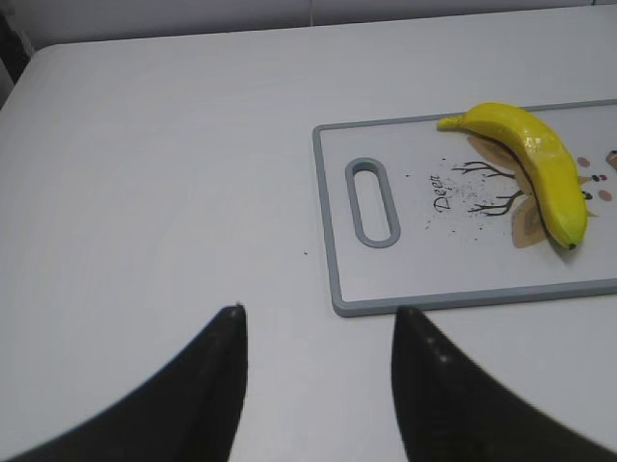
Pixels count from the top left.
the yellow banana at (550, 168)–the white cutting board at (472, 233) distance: 0.091 m
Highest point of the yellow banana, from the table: 0.038 m
